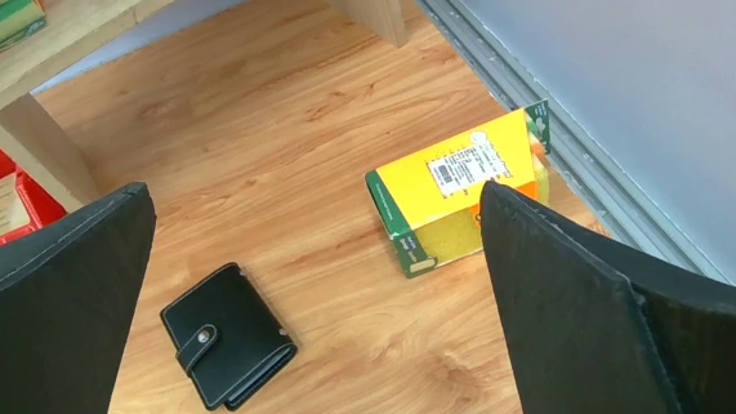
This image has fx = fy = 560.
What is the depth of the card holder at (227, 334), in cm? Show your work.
Physical size ≈ 8.0 cm
Edge pixels: (185, 369), (268, 308)
Apparent size = √((268 - 185)² + (369 - 308)²) = 103 px
Distance from the camera = focal length × physical size / apparent size = 560 × 8.0 / 103 = 43.5 cm
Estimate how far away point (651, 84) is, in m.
0.409
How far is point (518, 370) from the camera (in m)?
0.119
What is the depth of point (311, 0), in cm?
76.4
